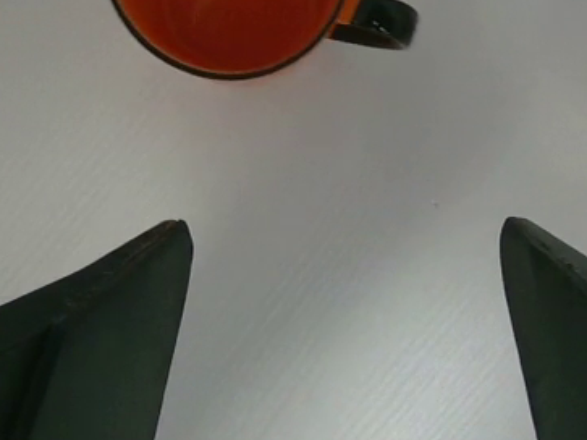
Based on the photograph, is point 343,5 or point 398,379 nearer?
point 343,5

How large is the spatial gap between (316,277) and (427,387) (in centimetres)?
8.4

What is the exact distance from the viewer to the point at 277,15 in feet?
0.997

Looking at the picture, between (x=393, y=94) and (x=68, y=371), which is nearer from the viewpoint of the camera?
(x=68, y=371)

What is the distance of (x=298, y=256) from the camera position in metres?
0.326

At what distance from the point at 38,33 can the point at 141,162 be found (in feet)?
0.262

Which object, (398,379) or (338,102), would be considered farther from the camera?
(398,379)

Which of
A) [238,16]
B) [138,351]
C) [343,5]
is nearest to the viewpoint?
[138,351]

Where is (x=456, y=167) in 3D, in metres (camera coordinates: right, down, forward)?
(0.084, -0.027, 0.321)

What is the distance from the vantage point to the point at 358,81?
0.314m

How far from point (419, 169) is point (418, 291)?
64 millimetres

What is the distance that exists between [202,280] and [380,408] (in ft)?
0.375

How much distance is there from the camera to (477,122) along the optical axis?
318 millimetres

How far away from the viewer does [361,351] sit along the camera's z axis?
0.334 m

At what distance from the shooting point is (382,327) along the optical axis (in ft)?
1.090

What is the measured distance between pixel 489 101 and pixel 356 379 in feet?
0.524

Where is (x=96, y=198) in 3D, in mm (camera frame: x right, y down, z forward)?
(-97, -11, 320)

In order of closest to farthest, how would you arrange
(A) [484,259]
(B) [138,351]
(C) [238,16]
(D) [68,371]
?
1. (D) [68,371]
2. (B) [138,351]
3. (C) [238,16]
4. (A) [484,259]

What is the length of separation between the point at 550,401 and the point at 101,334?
78 millimetres

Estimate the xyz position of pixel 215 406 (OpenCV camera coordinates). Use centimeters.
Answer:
(-3.9, 9.5, 33.7)

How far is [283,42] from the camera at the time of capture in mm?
299

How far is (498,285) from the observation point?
33.1 centimetres

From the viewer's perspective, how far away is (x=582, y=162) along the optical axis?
12.68 inches
